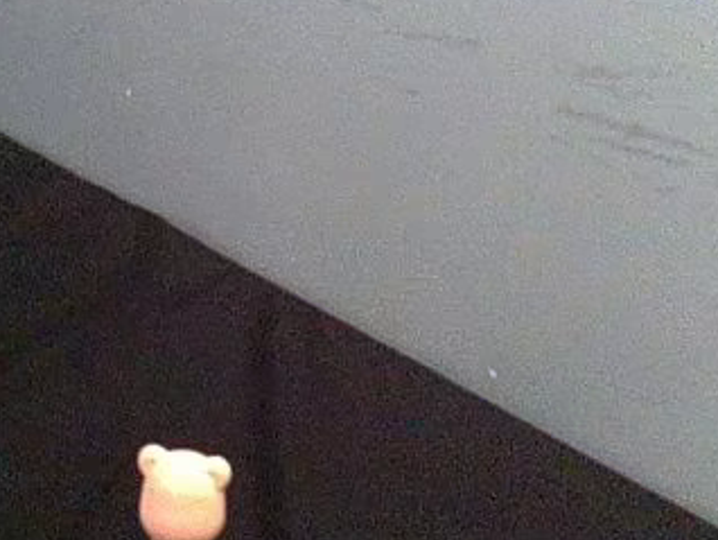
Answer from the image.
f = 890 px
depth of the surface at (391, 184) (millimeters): 489
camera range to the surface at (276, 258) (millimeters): 555
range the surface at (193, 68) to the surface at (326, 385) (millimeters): 213
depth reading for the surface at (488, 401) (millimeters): 500
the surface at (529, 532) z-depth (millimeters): 411
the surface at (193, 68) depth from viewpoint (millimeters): 542
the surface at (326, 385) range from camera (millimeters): 474
